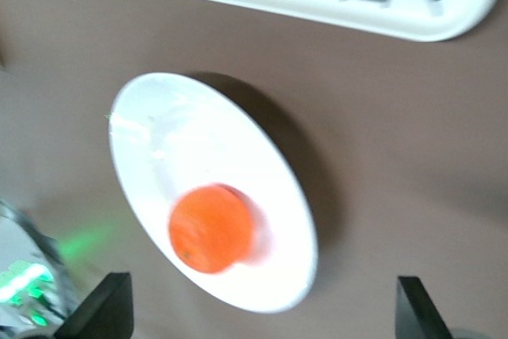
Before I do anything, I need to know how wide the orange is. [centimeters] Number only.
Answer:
6.8
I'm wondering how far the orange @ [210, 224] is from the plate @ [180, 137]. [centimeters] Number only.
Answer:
8.3
